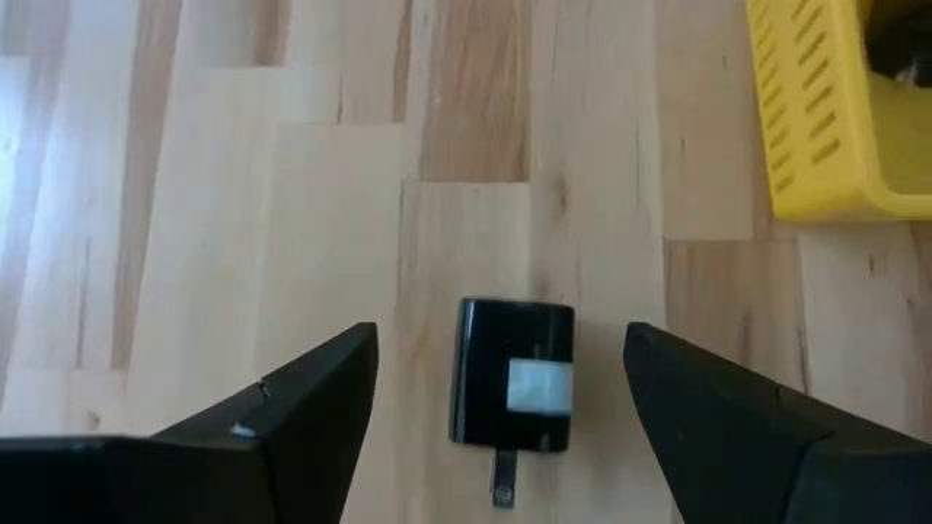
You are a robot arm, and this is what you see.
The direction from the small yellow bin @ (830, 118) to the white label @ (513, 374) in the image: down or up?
down
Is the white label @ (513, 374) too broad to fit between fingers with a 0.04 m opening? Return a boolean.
false
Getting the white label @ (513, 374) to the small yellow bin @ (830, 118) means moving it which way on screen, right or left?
right
